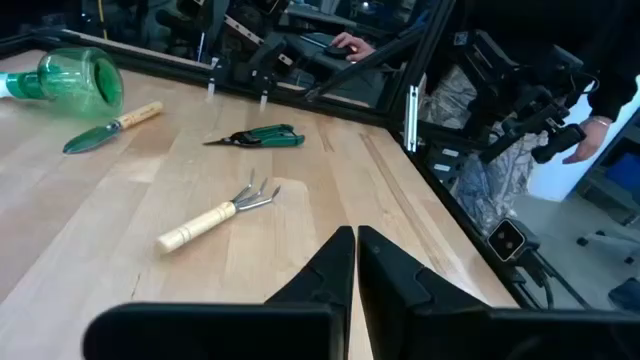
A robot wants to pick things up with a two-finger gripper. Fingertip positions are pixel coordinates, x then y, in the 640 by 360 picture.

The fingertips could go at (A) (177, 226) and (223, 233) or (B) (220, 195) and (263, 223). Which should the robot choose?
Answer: A

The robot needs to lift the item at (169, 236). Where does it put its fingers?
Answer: [[181, 217], [229, 237]]

